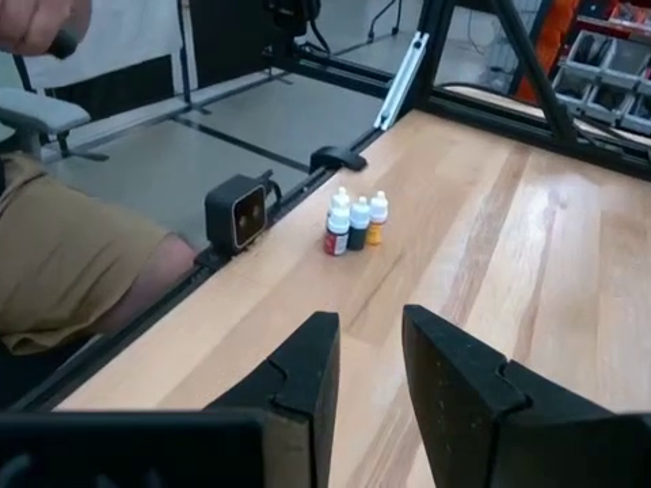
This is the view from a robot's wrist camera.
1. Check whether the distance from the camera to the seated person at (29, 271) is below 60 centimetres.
Yep.
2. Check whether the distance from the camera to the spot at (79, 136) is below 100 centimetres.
Nope.
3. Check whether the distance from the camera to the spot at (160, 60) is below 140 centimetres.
Nope.
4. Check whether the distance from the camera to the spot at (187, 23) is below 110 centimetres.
Nope.
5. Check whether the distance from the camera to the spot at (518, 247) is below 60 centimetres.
Yep.
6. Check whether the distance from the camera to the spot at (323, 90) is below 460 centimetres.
Yep.
